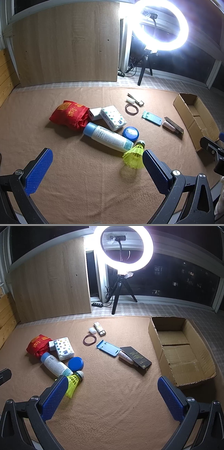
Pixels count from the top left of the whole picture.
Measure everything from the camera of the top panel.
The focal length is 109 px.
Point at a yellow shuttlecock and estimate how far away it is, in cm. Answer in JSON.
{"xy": [134, 154], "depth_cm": 24.5}
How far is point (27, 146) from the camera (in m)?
0.29
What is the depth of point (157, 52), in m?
0.51
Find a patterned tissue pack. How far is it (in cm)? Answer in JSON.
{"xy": [113, 118], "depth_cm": 31.3}
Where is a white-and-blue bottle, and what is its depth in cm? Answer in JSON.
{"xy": [108, 137], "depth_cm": 28.8}
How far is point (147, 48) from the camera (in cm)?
41.5
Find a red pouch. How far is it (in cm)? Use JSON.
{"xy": [69, 114], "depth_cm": 31.5}
